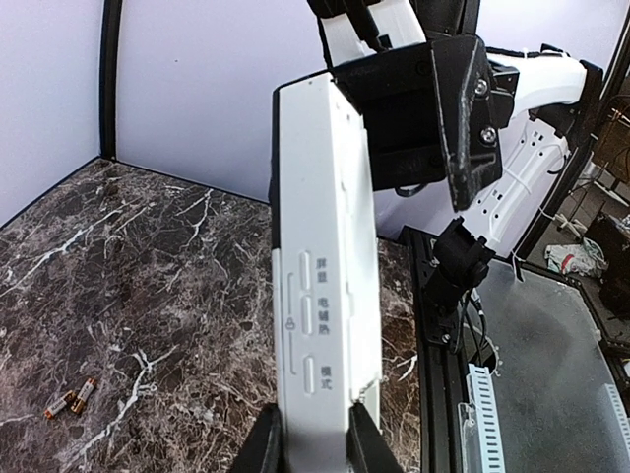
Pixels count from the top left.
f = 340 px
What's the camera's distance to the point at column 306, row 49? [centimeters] 54.9
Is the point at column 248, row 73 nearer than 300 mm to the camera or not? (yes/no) No
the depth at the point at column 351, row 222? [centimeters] 9.4
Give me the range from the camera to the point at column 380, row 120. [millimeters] 157
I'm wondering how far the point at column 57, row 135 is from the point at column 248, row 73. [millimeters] 413
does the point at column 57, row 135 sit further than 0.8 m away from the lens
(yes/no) No
